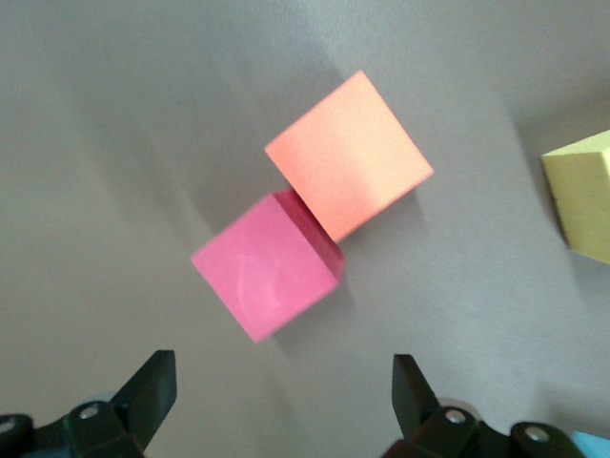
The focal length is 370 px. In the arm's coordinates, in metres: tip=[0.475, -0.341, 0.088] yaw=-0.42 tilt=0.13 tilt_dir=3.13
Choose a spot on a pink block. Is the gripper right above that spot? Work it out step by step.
Pink block: pixel (274, 262)
Where the gripper would land: (309, 302)
Offset right in the image ≈ -0.011 m
Offset up in the image ≈ 0.042 m
Image right, in the arm's axes = (cos(yaw), sin(yaw)) = (cos(-0.42), sin(-0.42)) = (0.913, -0.408)
Image up, in the arm's axes = (-sin(yaw), cos(yaw)) = (0.408, 0.913)
Move = offset right · image right + offset up · image up = -0.011 · (0.913, -0.408) + 0.042 · (0.408, 0.913) = (0.007, 0.043) m
New position = tip + move = (0.475, -0.341) + (0.007, 0.043) = (0.482, -0.298) m
Length of the move = √(0.007² + 0.043²) = 0.044 m
Lined up (within 0.02 m)? 0.044 ≥ 0.02, so no
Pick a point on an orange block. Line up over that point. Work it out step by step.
Orange block: pixel (348, 156)
Where the gripper would land: (309, 302)
Offset right in the image ≈ 0.028 m
Offset up in the image ≈ 0.096 m
Image right, in the arm's axes = (cos(yaw), sin(yaw)) = (cos(-0.42), sin(-0.42)) = (0.913, -0.408)
Image up, in the arm's axes = (-sin(yaw), cos(yaw)) = (0.408, 0.913)
Move = offset right · image right + offset up · image up = 0.028 · (0.913, -0.408) + 0.096 · (0.408, 0.913) = (0.065, 0.076) m
New position = tip + move = (0.475, -0.341) + (0.065, 0.076) = (0.540, -0.265) m
Length of the move = √(0.065² + 0.076²) = 0.100 m
Lined up before moving (within 0.02 m)? 0.100 ≥ 0.02, so no
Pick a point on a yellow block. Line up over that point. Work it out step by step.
Yellow block: pixel (577, 169)
Where the gripper would land: (309, 302)
Offset right in the image ≈ 0.148 m
Offset up in the image ≈ 0.087 m
Image right, in the arm's axes = (cos(yaw), sin(yaw)) = (cos(-0.42), sin(-0.42)) = (0.913, -0.408)
Image up, in the arm's axes = (-sin(yaw), cos(yaw)) = (0.408, 0.913)
Move = offset right · image right + offset up · image up = 0.148 · (0.913, -0.408) + 0.087 · (0.408, 0.913) = (0.171, 0.019) m
New position = tip + move = (0.475, -0.341) + (0.171, 0.019) = (0.646, -0.322) m
Length of the move = √(0.171² + 0.019²) = 0.172 m
Lined up before moving (within 0.02 m)? 0.172 ≥ 0.02, so no
